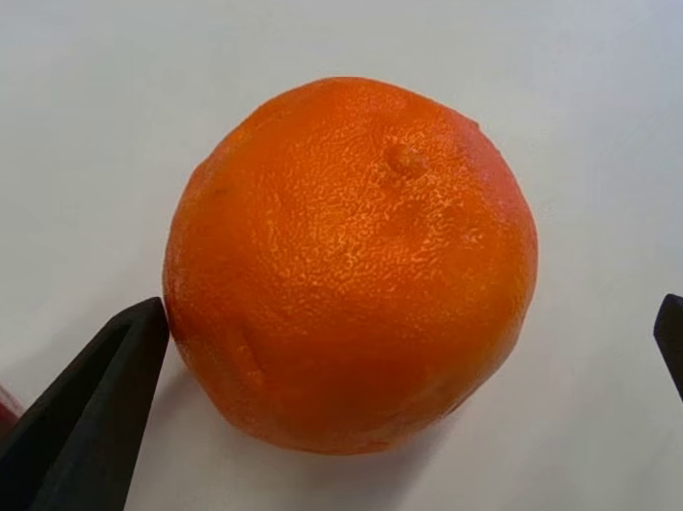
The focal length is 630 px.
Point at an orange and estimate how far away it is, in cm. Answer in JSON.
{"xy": [352, 252], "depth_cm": 8.7}
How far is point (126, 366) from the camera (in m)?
0.097
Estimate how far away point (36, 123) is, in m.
0.181
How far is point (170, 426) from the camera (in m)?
0.154
